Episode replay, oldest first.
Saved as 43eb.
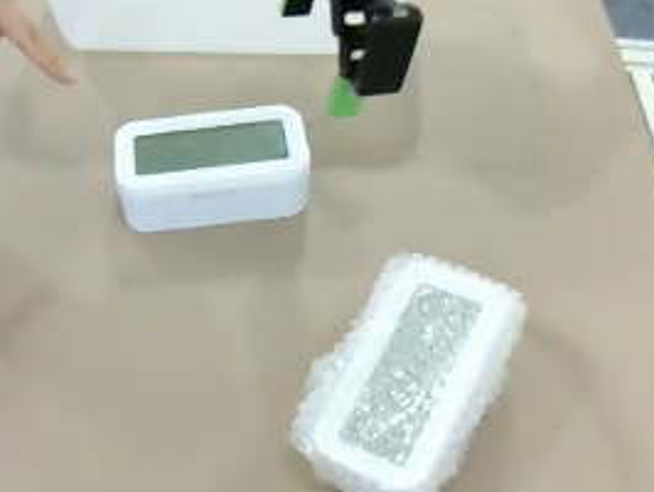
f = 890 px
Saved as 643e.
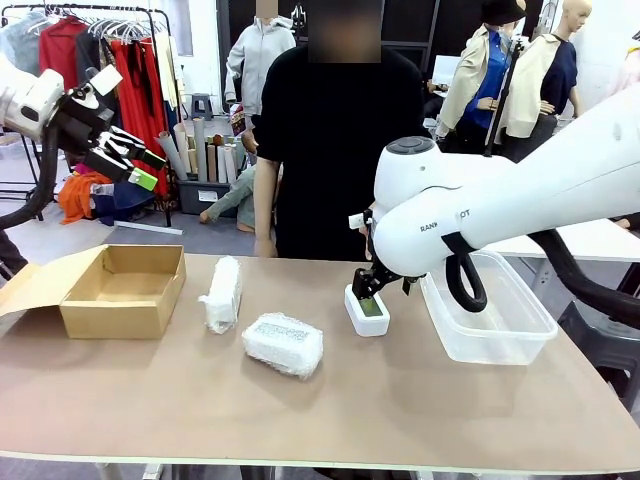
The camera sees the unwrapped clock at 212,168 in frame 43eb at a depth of 612 millimetres.
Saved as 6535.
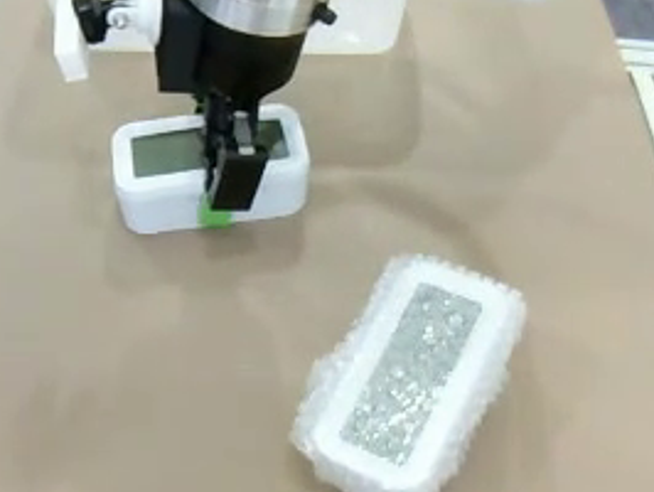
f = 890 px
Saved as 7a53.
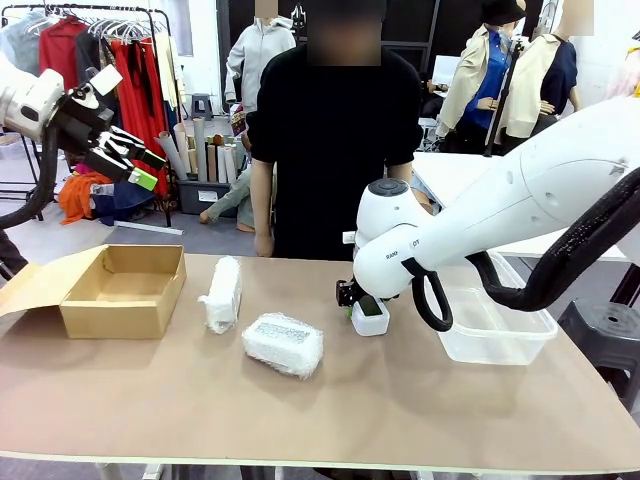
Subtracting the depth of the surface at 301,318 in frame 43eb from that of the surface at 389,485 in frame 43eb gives -129 millimetres.
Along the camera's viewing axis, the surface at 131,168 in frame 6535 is 608 millimetres out.
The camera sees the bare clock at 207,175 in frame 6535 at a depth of 556 millimetres.
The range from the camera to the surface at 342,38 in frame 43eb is 510 millimetres.
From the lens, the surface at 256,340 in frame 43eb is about 578 millimetres away.
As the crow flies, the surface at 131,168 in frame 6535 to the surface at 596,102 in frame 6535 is 395 millimetres.
